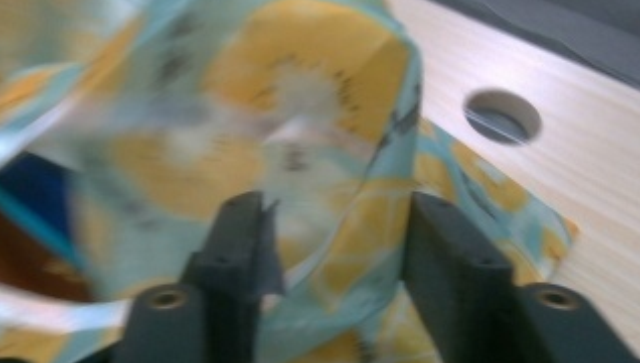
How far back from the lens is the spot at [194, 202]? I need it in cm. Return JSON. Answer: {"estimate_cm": 10.9}
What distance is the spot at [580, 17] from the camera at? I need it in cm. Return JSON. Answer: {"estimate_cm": 150.3}
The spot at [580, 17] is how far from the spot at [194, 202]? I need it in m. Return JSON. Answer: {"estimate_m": 1.739}
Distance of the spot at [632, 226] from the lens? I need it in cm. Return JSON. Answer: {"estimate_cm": 25.4}
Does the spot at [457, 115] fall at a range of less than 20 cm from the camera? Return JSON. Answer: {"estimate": false}
